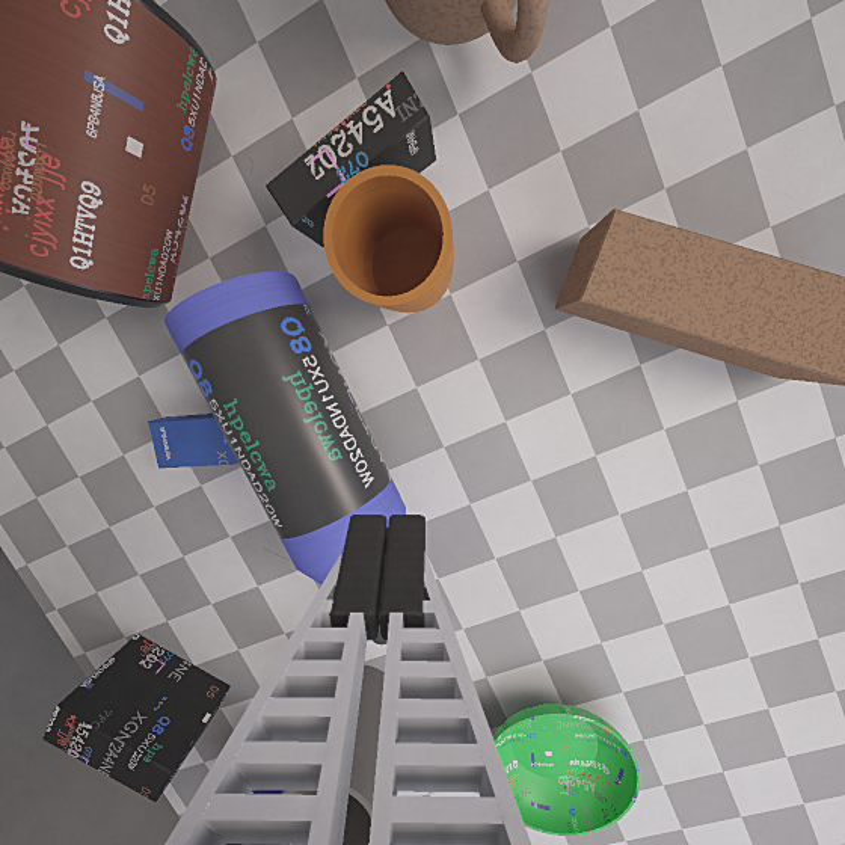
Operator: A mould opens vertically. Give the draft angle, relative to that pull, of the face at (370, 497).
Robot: about 35 deg
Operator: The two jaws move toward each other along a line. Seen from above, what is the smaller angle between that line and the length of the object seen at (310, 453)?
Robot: about 66 deg
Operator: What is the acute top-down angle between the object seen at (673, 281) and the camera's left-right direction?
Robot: about 17 deg
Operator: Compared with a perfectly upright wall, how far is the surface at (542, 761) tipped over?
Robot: about 90 deg
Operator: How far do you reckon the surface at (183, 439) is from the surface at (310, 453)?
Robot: about 9.9 cm
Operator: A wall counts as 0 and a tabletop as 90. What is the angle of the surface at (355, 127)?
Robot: about 90 deg
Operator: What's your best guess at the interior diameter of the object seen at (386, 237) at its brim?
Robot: about 4.0 cm
